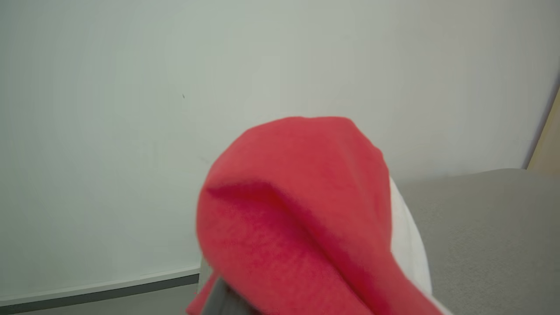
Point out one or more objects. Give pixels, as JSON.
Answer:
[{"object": "cloth", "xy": [298, 209]}]

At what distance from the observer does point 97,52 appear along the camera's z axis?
0.426 meters

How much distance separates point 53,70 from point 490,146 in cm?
133.3

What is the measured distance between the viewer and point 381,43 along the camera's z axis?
0.546 metres

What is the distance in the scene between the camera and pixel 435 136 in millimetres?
698

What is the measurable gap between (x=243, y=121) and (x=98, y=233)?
497 mm

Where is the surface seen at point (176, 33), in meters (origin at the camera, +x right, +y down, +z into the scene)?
(-0.215, -0.302, 0.446)

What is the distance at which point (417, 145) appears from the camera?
0.698 metres

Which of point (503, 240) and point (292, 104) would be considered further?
point (292, 104)

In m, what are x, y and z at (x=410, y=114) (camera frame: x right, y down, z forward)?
(0.406, -0.186, 0.645)

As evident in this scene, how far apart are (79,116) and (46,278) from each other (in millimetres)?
505

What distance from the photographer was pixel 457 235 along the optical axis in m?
0.370

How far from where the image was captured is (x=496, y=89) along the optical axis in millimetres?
686

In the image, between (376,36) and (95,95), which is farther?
(376,36)

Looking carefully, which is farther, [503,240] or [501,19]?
[501,19]

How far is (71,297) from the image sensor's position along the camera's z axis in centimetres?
61.8

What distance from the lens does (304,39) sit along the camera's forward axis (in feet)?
1.662

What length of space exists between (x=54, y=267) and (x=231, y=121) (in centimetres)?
65.4
